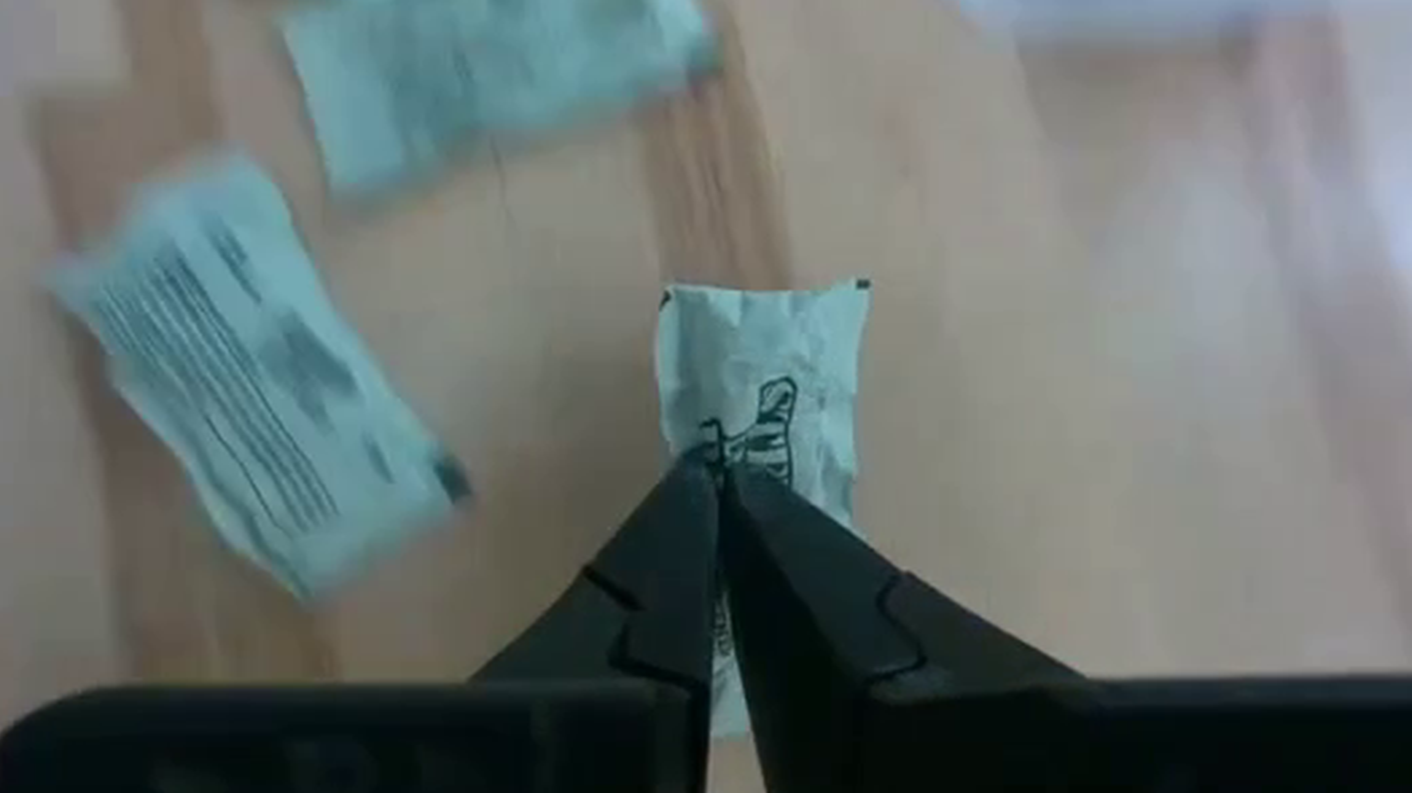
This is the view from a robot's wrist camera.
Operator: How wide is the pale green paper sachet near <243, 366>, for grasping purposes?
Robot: About 1.1 inches across.
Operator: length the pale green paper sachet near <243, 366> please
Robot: My estimate is 2.3 inches.
